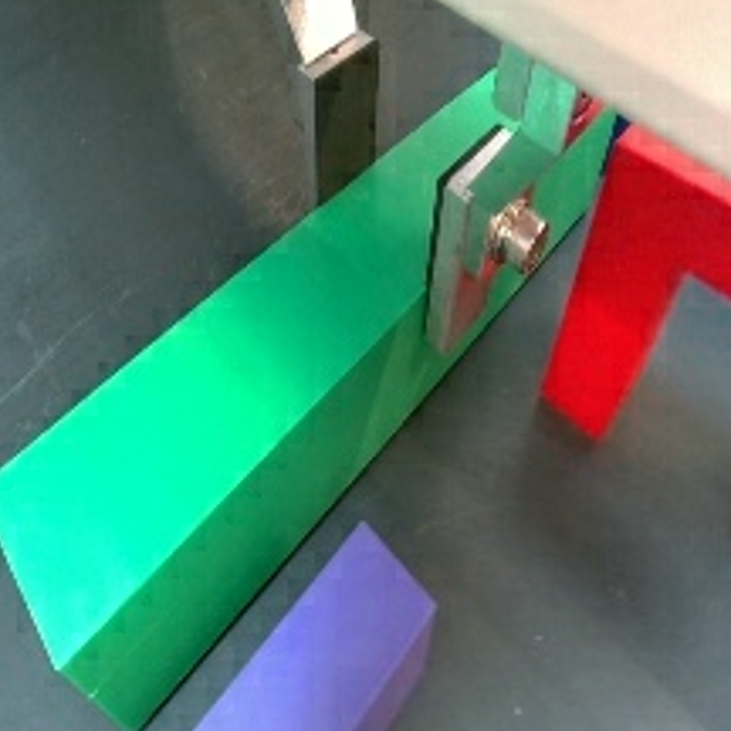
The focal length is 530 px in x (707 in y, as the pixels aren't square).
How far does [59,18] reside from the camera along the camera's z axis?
0.484 feet

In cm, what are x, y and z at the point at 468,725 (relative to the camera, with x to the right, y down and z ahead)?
(2.3, 6.1, 11.9)

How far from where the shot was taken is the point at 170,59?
164mm

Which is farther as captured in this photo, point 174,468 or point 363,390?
point 363,390

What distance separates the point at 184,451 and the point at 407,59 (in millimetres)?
159

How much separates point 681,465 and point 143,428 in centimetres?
14.6

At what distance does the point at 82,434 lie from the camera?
0.395 feet

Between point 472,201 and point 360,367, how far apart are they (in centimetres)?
4.1

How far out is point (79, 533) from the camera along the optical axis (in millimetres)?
109

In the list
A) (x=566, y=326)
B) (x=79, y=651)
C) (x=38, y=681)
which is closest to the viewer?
(x=79, y=651)

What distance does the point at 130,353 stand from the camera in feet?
0.511

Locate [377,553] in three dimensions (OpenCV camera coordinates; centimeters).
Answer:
(0.2, 2.8, 10.6)

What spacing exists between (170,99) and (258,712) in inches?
5.37

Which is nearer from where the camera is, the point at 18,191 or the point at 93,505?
the point at 93,505

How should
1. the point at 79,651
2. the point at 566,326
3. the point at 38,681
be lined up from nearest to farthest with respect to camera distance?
the point at 79,651 → the point at 38,681 → the point at 566,326

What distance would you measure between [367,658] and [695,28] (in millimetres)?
86

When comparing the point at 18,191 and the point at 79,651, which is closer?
the point at 79,651

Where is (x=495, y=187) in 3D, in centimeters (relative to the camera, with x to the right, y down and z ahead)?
(3.0, -3.1, 12.2)

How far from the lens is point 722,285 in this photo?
11.1 cm

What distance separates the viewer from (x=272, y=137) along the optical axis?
0.183 metres

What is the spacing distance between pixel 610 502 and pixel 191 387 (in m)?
0.114

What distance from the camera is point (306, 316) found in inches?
5.48

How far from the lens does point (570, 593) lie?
0.134 meters
